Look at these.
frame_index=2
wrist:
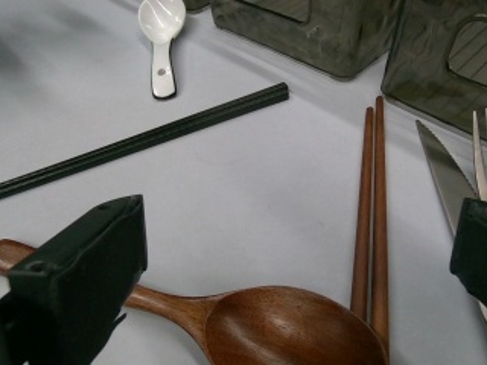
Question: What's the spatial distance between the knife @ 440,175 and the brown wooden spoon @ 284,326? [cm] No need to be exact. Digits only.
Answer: 11

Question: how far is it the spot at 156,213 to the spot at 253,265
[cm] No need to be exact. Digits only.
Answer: 6

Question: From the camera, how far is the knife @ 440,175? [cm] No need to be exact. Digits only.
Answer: 16

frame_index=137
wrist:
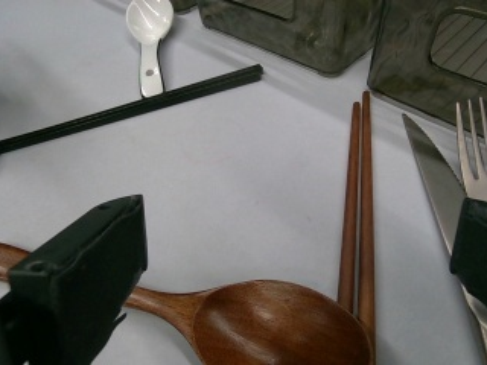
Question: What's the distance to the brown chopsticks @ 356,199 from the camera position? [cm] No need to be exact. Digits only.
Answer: 16

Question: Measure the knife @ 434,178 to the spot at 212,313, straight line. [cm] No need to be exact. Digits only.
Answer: 13

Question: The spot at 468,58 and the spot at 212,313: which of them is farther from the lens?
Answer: spot at 468,58

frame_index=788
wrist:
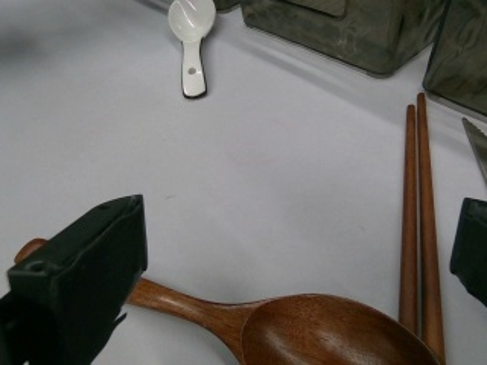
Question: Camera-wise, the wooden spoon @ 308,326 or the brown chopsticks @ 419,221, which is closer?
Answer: wooden spoon

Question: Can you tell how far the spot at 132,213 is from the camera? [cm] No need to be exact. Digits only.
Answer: 8

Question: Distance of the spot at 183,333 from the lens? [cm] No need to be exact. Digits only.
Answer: 13

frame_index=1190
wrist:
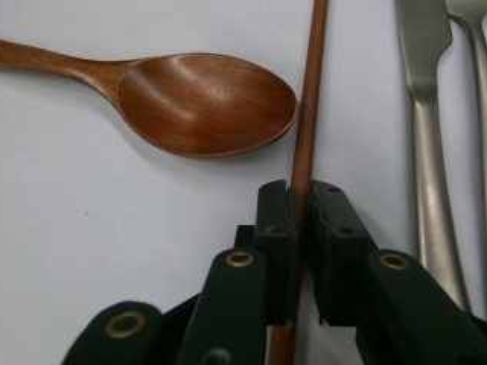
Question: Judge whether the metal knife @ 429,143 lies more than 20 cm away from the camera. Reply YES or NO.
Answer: NO.

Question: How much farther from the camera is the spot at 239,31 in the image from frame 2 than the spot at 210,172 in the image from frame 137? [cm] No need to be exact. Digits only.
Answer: 9

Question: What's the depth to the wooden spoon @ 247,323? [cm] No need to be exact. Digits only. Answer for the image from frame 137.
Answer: 13

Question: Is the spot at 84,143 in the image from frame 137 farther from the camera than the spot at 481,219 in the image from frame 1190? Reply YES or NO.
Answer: YES.

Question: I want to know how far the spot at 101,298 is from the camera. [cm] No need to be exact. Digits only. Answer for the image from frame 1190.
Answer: 11

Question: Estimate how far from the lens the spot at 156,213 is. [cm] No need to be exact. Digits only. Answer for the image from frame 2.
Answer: 18

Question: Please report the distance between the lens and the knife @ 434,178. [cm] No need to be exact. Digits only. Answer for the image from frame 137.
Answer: 16

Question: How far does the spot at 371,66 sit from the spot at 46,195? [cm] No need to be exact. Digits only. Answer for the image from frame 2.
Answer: 23

